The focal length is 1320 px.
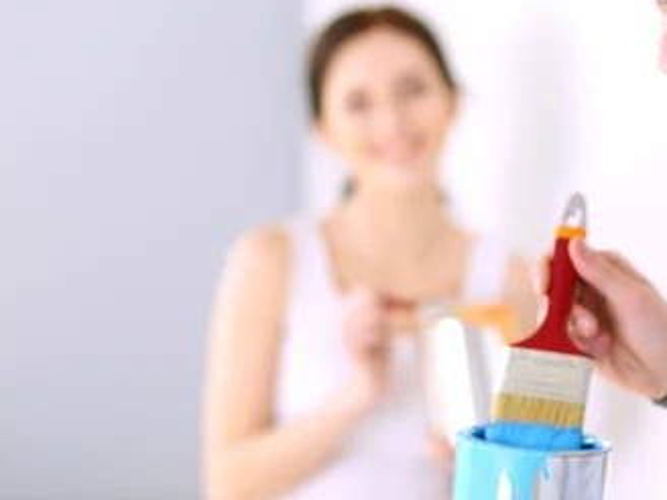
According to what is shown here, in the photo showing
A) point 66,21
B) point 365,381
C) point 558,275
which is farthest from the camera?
point 66,21

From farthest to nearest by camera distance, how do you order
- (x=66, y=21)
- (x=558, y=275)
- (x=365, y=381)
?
(x=66, y=21), (x=365, y=381), (x=558, y=275)

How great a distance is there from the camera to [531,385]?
0.73 m

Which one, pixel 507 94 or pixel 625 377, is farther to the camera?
pixel 507 94

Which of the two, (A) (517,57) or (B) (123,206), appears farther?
(B) (123,206)

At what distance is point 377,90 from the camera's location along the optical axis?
4.56 ft

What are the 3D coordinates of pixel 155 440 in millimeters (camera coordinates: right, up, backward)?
(-272, -292, -2057)

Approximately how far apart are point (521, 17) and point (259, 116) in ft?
2.52

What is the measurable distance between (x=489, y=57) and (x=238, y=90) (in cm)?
66

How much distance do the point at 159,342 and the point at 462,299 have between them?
0.79m

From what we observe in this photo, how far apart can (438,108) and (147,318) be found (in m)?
0.79

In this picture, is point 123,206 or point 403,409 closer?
point 403,409

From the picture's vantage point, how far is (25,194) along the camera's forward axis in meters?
2.00

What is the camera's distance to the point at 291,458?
4.25 feet

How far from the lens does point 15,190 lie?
6.56 ft

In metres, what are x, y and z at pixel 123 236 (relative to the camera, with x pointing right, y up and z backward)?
(-0.32, 0.02, -2.03)

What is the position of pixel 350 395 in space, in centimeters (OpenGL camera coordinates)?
(2, -14, -127)

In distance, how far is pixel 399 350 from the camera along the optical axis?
133cm

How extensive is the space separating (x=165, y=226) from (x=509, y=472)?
55.1 inches

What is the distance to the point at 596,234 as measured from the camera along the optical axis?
119 cm

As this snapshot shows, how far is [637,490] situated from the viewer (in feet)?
3.61

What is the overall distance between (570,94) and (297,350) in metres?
0.38

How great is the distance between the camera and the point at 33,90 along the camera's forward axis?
6.54ft
